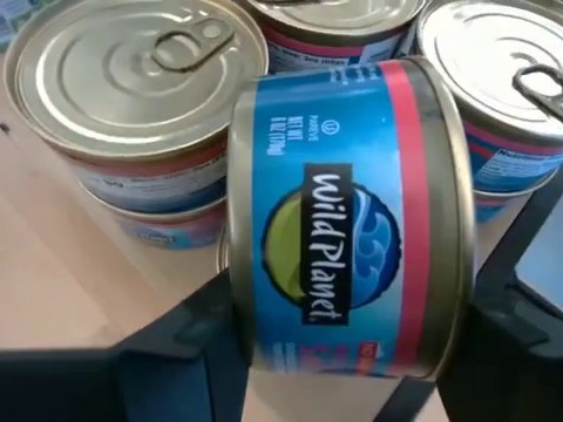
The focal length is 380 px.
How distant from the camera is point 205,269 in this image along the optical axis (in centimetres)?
34.2

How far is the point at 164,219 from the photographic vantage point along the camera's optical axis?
0.161m

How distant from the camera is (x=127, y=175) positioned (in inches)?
5.13

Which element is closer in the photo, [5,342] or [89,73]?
[89,73]

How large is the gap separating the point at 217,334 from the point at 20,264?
339mm

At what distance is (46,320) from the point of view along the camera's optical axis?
312mm

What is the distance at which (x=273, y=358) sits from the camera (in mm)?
83

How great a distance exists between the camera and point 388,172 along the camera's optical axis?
0.070 m

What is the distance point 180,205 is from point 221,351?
9.1cm

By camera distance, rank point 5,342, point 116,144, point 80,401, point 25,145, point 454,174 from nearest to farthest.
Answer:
point 80,401, point 454,174, point 116,144, point 5,342, point 25,145

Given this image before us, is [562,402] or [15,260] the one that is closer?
[562,402]

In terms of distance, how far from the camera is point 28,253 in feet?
1.106

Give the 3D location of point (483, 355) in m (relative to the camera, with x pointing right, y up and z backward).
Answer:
(0.036, -0.026, -0.067)

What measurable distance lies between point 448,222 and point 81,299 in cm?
32.8

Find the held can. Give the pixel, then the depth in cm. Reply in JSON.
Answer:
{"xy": [346, 223], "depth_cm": 7.0}

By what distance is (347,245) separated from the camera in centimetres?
7.0

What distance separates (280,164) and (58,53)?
112mm

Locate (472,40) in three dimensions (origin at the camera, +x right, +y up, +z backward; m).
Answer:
(0.072, 0.065, -0.143)
